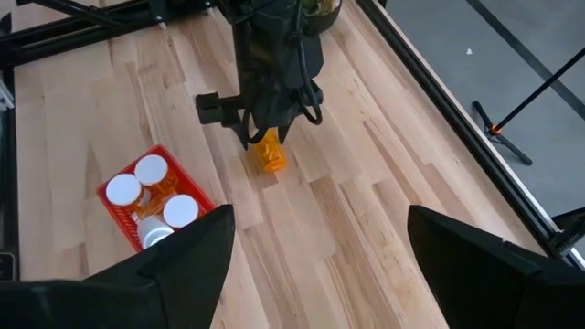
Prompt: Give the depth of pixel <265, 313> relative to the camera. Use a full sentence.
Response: Measured from the camera, pixel <265, 313> is 40.6cm away.

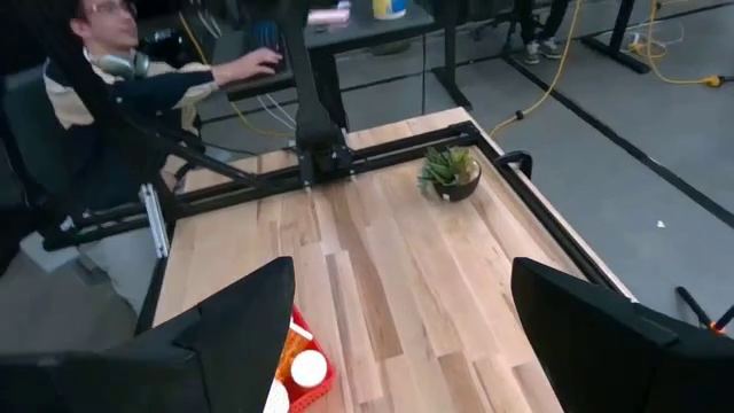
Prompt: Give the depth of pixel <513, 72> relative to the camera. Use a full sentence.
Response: Measured from the camera, pixel <513, 72> is 297.8cm away.

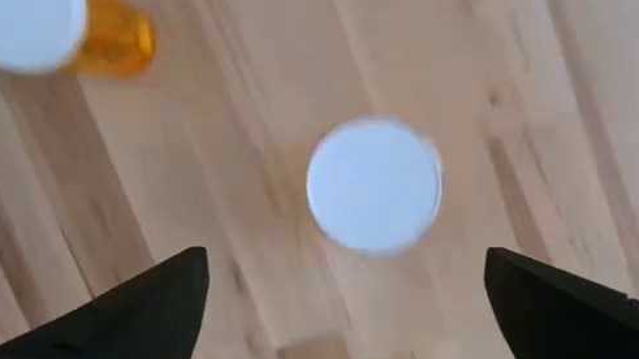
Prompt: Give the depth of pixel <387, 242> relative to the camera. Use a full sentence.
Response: Measured from the camera, pixel <387, 242> is 14.1cm away.

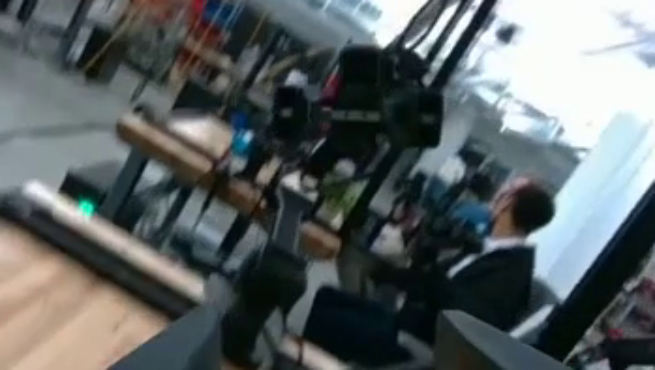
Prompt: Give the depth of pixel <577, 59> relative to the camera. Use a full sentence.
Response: Measured from the camera, pixel <577, 59> is 459.7cm away.

